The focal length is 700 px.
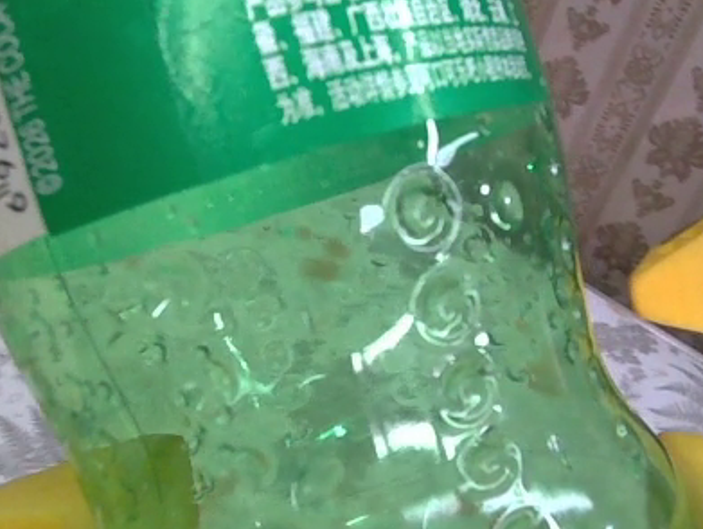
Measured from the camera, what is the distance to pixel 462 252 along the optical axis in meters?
0.066

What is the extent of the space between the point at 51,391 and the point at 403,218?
37 mm

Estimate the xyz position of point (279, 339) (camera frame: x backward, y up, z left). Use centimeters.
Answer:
(-6.1, -0.6, 0.6)

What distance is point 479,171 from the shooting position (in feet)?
0.220

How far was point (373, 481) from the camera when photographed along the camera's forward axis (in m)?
0.062

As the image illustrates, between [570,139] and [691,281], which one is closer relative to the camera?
[691,281]

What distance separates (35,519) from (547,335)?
0.185ft

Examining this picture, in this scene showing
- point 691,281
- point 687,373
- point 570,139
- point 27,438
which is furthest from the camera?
point 570,139

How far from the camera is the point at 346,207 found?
6.1cm

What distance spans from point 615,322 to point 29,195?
2.344ft

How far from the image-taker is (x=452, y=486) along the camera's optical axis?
62 mm

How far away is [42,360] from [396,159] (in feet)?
0.124

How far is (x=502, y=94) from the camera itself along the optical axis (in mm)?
69

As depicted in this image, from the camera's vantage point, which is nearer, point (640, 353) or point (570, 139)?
point (640, 353)

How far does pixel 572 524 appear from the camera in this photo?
0.063 meters

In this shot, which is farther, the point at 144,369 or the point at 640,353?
the point at 640,353

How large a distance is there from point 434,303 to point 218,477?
2.4 centimetres

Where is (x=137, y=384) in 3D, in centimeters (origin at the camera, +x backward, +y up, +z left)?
(-6.4, -1.0, 1.9)

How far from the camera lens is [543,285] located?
0.234 feet

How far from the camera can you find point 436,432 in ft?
0.206

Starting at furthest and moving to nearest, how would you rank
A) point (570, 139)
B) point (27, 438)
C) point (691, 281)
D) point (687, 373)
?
point (570, 139) → point (687, 373) → point (27, 438) → point (691, 281)

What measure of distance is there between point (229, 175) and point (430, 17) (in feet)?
0.080

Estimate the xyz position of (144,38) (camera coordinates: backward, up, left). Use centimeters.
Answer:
(-5.8, 1.9, 1.7)
